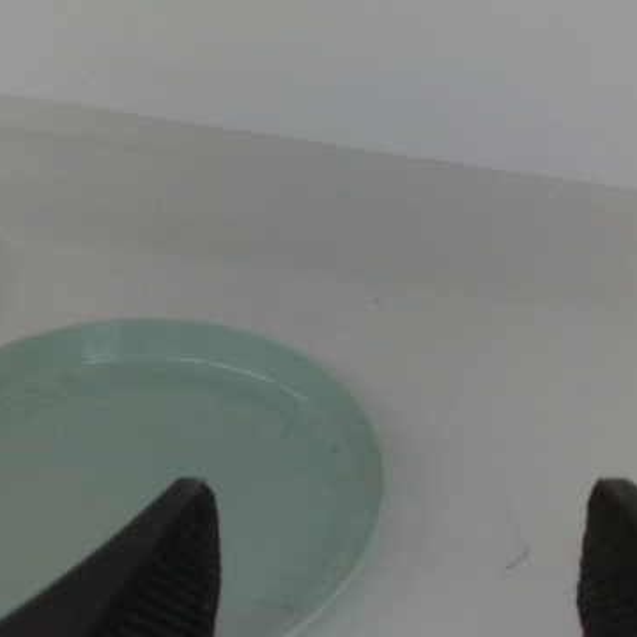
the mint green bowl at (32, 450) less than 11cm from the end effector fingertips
no
